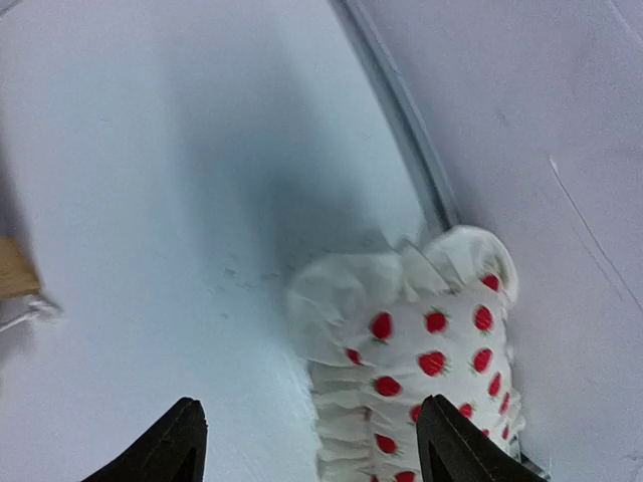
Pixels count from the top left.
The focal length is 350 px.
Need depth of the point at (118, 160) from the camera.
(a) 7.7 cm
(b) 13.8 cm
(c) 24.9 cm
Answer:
c
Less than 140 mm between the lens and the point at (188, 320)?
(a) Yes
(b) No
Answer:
b
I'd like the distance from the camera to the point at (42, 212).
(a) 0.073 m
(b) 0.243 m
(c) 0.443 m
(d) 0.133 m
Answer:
b
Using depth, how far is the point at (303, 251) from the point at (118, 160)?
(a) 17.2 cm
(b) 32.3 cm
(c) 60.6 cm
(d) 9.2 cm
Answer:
a
